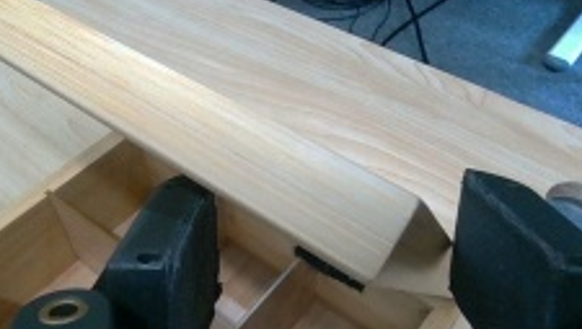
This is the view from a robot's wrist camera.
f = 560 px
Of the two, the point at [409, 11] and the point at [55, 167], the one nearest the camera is the point at [55, 167].
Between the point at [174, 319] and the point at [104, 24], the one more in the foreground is the point at [174, 319].
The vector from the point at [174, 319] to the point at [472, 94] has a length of 46.3 cm.
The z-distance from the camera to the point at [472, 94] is 49.4 cm.
